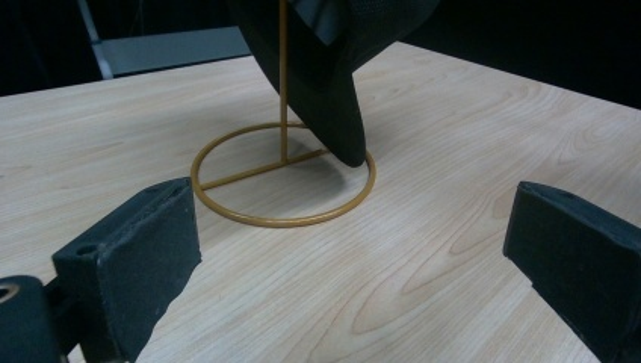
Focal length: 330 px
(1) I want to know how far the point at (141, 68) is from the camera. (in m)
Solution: 1.601
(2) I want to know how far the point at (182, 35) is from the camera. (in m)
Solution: 1.623
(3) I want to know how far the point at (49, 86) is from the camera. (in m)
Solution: 1.322
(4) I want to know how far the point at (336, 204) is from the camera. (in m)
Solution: 0.255
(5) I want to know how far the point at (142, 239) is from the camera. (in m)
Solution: 0.065
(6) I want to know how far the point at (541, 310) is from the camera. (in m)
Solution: 0.185
